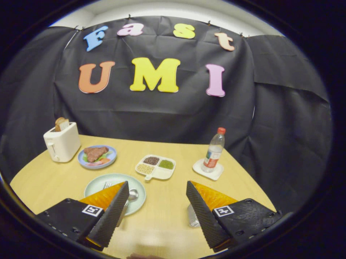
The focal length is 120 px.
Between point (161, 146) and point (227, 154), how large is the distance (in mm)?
417

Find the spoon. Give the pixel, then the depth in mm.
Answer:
[133,195], 300 mm

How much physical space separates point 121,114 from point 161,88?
37.2cm

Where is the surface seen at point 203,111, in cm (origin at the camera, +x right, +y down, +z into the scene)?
(23.9, -16.2, 87.5)

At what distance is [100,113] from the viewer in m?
0.761

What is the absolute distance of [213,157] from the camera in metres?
0.447

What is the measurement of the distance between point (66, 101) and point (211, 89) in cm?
120.3

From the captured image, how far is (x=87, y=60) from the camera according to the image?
570 mm

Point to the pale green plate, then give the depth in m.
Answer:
[97,183], 0.302 m

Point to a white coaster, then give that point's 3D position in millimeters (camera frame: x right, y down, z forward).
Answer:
(208, 170), at (160, 200, 462)

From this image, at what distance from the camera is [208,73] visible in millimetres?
780

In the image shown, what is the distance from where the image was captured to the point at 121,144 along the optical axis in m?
0.677

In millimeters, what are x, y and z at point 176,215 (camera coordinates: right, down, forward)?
(18, 283, 243)

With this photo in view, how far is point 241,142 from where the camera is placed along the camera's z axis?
92.8 centimetres

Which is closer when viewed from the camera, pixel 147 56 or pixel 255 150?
pixel 147 56

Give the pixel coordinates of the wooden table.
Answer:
(173, 223)

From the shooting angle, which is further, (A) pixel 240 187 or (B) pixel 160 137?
(B) pixel 160 137

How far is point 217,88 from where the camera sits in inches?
32.35

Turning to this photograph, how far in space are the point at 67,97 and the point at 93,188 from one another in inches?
34.74

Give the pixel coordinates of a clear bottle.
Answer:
[214,151]

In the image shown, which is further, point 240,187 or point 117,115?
point 117,115

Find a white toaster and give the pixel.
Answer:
[62,143]

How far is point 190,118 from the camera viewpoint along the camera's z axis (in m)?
0.884
